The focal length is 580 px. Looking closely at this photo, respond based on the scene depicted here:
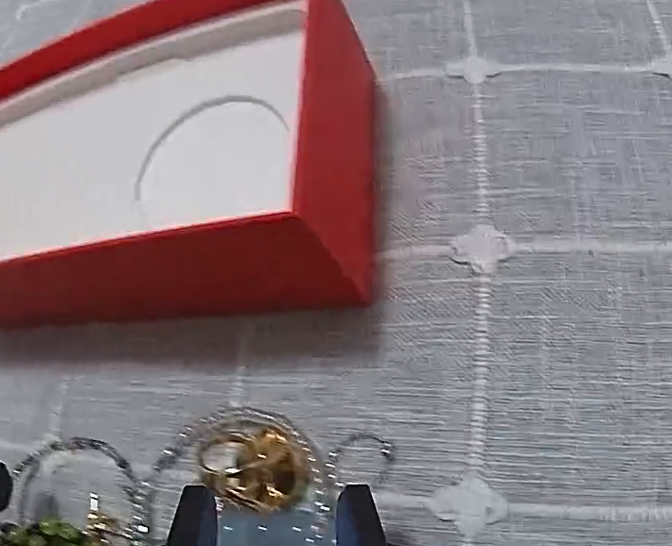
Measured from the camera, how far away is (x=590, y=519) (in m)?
0.122

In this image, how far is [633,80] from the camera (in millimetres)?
169

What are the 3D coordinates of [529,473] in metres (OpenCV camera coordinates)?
(0.049, 0.048, 0.132)

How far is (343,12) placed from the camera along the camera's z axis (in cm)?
17.0

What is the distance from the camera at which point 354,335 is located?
16.5 cm

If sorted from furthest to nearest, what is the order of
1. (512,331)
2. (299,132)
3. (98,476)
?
(98,476)
(512,331)
(299,132)

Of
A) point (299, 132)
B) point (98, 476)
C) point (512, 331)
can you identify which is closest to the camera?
point (299, 132)

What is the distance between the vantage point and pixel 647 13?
0.179 meters

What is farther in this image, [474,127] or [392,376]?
[474,127]

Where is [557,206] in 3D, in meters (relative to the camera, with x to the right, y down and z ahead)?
(0.064, -0.020, 0.159)

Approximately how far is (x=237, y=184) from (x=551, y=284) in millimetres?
90

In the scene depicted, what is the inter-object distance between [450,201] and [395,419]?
6.7 centimetres

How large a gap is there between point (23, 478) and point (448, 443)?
0.152 metres

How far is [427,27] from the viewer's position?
20.5 cm

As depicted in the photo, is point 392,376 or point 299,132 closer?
point 299,132

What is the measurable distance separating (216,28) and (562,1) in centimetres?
12.7

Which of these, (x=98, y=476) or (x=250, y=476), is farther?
(x=98, y=476)

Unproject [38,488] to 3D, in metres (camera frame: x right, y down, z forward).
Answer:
(-0.106, 0.075, 0.177)

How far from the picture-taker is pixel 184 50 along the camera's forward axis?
183 mm

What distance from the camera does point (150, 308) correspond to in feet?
0.591

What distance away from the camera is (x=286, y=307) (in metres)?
0.172

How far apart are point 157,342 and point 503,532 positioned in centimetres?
12.4

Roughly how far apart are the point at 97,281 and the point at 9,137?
0.323ft
